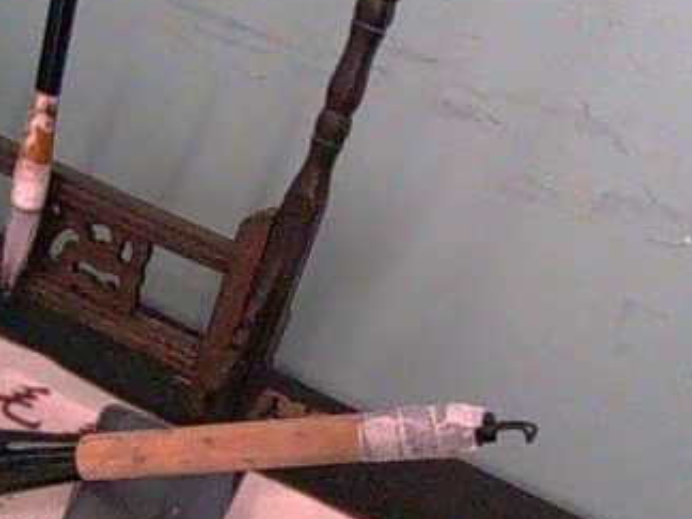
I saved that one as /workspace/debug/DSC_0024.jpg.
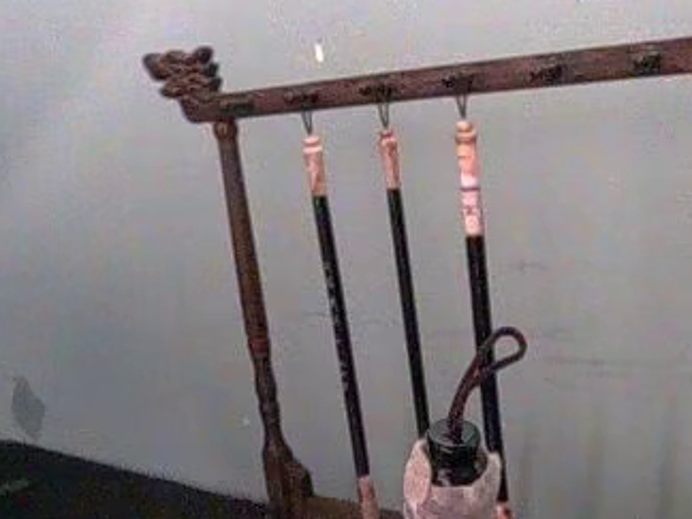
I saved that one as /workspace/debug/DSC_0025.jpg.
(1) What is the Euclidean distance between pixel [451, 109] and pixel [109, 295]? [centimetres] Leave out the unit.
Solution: 40.1
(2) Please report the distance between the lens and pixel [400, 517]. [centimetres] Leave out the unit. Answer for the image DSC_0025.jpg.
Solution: 46.2
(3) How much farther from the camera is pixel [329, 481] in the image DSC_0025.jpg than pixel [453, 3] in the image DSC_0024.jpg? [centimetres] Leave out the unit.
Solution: 28.6
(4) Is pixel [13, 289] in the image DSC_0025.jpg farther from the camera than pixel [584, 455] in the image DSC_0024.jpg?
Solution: Yes
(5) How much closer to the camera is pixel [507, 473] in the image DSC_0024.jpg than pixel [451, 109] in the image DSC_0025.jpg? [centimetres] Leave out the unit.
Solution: 7.3
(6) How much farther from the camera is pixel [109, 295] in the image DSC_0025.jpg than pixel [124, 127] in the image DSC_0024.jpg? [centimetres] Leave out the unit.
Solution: 31.6
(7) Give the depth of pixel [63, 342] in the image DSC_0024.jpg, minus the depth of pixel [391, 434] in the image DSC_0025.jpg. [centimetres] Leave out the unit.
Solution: -20.6
